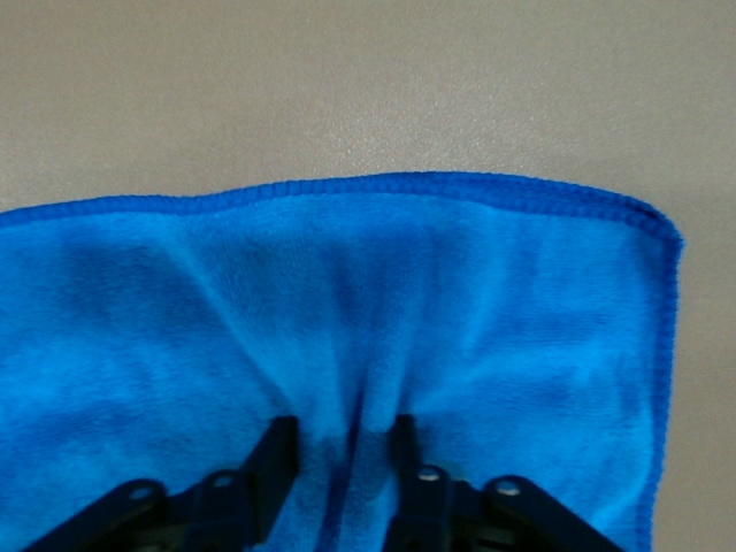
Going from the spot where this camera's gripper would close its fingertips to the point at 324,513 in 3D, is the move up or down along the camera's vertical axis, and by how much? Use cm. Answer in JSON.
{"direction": "down", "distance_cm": 1.9}

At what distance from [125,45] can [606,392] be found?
191mm

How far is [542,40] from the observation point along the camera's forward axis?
0.462 feet

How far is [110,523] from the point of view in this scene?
0.10m

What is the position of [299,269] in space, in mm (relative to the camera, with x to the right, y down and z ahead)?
(-22, -3, 137)

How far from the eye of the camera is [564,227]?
0.463ft

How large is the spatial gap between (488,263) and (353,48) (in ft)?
0.26

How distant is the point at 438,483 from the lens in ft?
0.37

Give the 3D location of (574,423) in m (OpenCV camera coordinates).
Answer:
(0.068, 0.049, 0.148)

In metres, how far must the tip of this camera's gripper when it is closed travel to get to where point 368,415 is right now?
0.03

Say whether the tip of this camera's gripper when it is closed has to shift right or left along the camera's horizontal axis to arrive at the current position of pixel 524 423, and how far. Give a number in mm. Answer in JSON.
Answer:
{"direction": "right", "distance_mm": 62}

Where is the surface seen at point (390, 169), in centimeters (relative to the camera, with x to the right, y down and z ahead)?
(0.6, -3.5, 14.4)

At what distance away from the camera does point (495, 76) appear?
142mm

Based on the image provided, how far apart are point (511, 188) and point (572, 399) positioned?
0.07 metres

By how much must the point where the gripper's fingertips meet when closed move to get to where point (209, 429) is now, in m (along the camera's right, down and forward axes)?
(-0.042, -0.010, -0.019)

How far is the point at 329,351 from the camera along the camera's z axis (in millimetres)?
141

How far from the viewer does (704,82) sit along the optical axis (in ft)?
0.47

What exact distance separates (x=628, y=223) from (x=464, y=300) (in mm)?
59

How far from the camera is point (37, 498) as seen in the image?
142 mm

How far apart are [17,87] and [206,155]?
0.06m

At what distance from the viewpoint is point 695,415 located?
6.13 inches

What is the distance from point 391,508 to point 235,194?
11.3 centimetres
